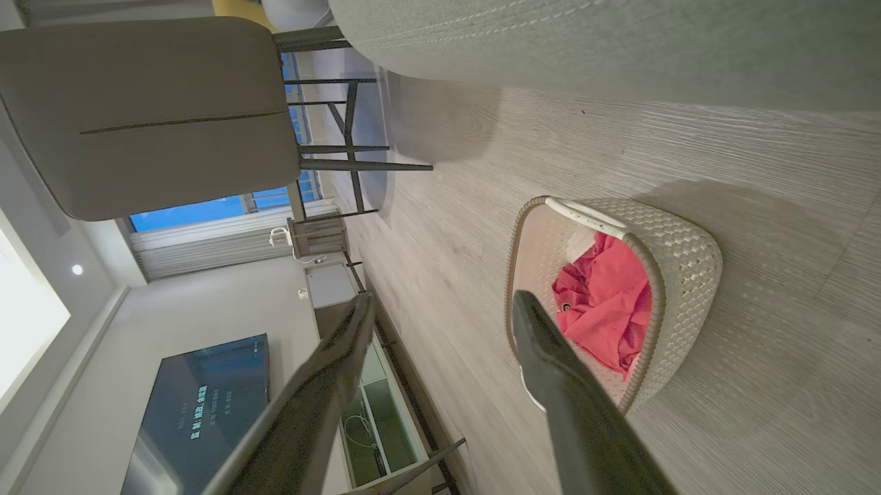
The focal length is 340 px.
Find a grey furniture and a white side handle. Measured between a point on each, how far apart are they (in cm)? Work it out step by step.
Grey furniture: at (154, 133), depth ≈ 74.2 cm
White side handle: at (582, 214), depth ≈ 36.7 cm
Offset across the image ≈ 82.6 cm
Depth offset = 74.2 − 36.7 = 37.5 cm
Distance = √(offset across the image² + depth offset²) = √(82.6² + 37.5²) = 90.7 cm
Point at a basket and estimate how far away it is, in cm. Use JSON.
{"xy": [674, 248], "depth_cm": 34.3}
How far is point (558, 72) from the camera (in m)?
0.182
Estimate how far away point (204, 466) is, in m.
1.694
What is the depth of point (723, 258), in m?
0.378
